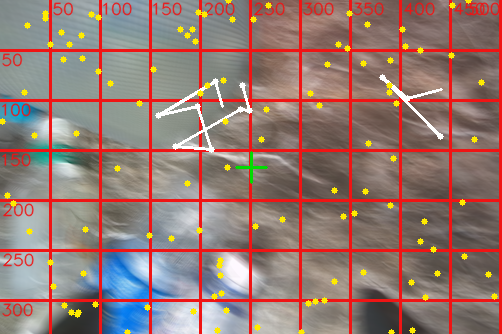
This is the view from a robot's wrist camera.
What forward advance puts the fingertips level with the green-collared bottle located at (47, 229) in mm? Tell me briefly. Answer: That'd be 113 mm.
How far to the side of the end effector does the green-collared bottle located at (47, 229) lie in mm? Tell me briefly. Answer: Close to 155 mm to the left.
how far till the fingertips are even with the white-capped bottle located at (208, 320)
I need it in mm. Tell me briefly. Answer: Still 53 mm.
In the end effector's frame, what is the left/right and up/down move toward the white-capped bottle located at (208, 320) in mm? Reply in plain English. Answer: Needs 14 mm to the left and 92 mm down to point at the white-capped bottle located at (208, 320).
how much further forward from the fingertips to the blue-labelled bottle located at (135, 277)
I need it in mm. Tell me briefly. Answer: 72 mm along the approach axis.
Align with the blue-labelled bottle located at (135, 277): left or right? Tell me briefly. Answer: Left, judging by the image.
